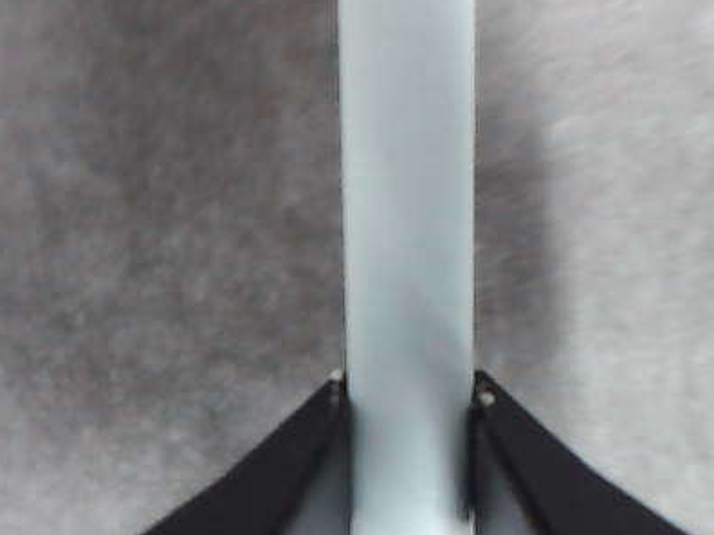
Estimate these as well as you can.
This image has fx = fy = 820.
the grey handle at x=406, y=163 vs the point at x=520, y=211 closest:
The grey handle at x=406, y=163
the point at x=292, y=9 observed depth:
14.7 centimetres
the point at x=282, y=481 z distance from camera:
9.6 centimetres
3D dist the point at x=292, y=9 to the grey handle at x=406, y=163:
5.2 centimetres
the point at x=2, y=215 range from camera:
14.1 centimetres
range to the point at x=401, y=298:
11.2 centimetres
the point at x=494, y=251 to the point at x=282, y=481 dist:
7.0 centimetres
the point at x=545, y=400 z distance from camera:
15.3 centimetres
